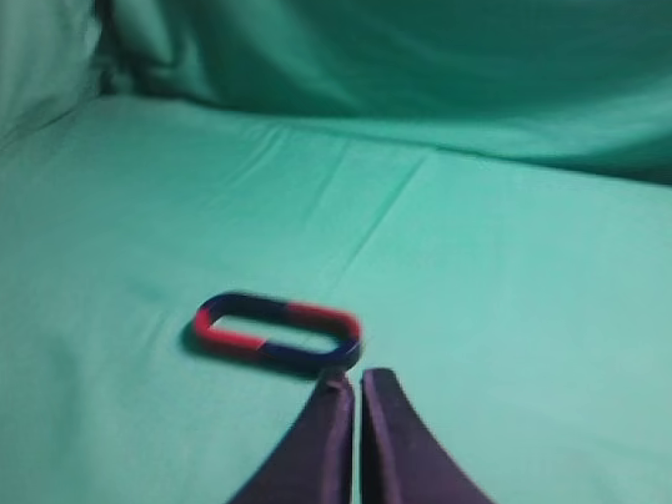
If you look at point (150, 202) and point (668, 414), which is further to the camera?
point (150, 202)

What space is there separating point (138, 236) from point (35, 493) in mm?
332

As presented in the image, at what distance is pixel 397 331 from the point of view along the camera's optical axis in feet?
1.867

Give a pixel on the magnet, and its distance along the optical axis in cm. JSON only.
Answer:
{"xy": [321, 348], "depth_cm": 56.1}

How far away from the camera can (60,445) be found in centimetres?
51.3

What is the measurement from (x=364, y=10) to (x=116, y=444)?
57.6cm

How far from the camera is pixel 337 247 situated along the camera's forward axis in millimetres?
679

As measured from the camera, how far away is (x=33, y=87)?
0.926m

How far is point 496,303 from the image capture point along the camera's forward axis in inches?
22.80

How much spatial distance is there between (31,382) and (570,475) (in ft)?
1.514

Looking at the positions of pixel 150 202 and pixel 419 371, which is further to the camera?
pixel 150 202

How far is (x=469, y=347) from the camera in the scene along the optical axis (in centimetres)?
54.3

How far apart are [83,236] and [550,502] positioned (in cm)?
59.2

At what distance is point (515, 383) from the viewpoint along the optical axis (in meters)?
0.507

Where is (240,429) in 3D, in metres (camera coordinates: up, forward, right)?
(-0.143, 0.504, -0.076)

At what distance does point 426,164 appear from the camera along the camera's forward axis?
31.22 inches

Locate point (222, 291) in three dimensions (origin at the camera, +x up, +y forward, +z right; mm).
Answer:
(-41, 645, -117)

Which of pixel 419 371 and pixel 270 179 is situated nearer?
pixel 419 371
